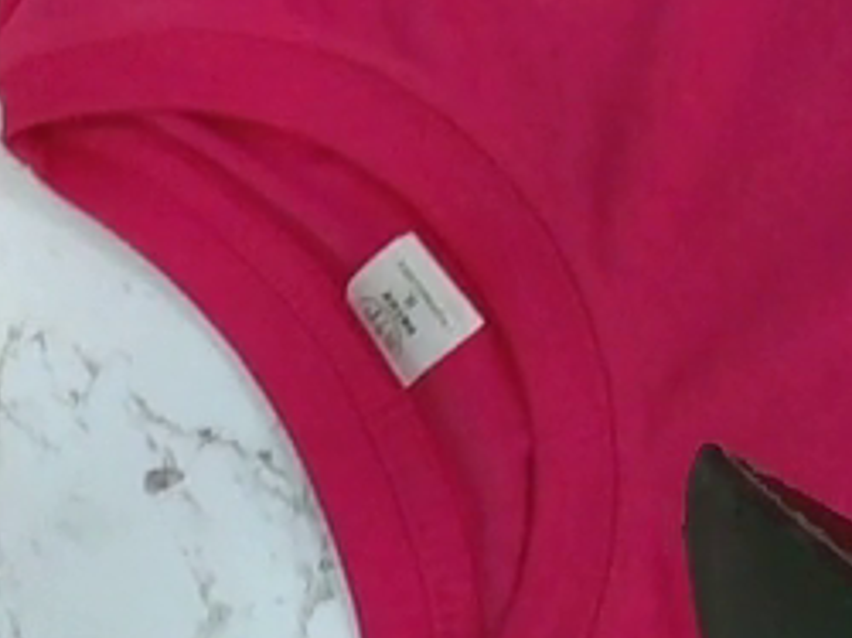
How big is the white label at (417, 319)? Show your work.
True span ≈ 2.5 cm
Edge pixels: (370, 259), (444, 353)
Span in pixels = √((444 - 370)² + (353 - 259)²) = 120 px
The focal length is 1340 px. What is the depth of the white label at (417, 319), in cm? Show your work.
Distance from the camera = focal length × true span / span in pixels = 1340 × 2.5 / 120 = 27.9 cm
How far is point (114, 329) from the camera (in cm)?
32.7
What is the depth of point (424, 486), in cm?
29.3
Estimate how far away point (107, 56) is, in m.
0.31
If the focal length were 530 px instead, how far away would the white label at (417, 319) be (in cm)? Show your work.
Distance from the camera = focal length × true span / span in pixels = 530 × 2.5 / 120 = 11.0 cm
